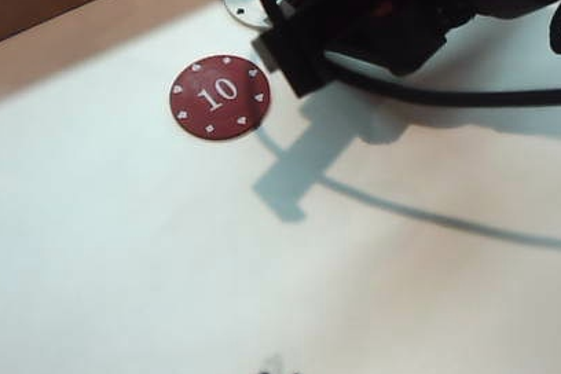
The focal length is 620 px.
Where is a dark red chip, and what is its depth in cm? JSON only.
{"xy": [220, 96], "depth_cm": 24.3}
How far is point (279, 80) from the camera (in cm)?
25.0
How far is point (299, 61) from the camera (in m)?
0.138
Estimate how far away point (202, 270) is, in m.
0.211
